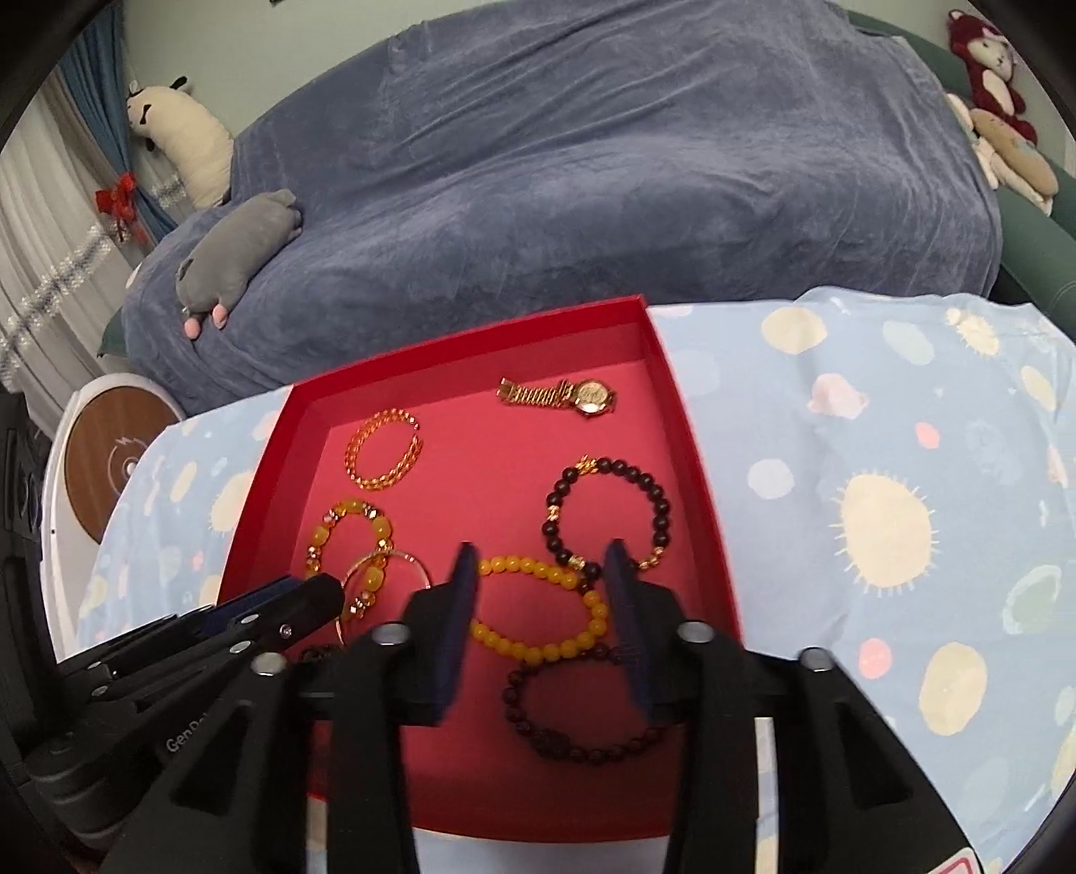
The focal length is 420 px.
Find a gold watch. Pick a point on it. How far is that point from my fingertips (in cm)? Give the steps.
Where the fingertips would meet: pixel (543, 567), depth ~ 12.9 cm
Gold watch: pixel (588, 396), depth ~ 23.0 cm
Ahead = object depth - fingertip depth = 23.0 - 12.9 = 10.1 cm
Right of the fingertips ~ 2.6 cm
Down from the fingertips ~ -6.8 cm
Distance = sqrt(ahead**2 + right**2 + down**2) = sqrt(10.1**2 + 2.6**2 + (-6.8)**2) = 12.5 cm
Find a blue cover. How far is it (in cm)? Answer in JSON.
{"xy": [498, 162], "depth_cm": 74.6}
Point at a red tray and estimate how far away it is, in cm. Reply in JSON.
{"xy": [487, 468], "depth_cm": 22.9}
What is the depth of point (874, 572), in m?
0.138
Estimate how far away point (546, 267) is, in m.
0.626
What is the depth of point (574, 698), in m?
0.147
